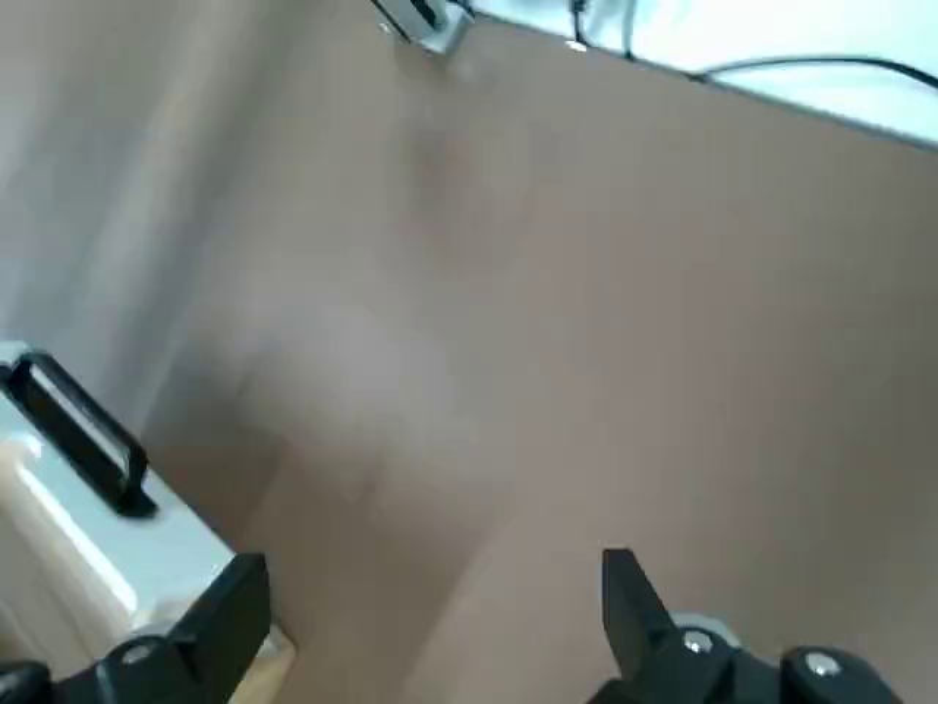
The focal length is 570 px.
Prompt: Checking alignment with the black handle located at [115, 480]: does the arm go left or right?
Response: Left for the black handle located at [115, 480].

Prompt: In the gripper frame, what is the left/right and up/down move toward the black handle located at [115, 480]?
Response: You'd move 23.7 centimeters left and 5.9 centimeters down.

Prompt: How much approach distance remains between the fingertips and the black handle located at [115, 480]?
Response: I'd say 22.5 centimeters.

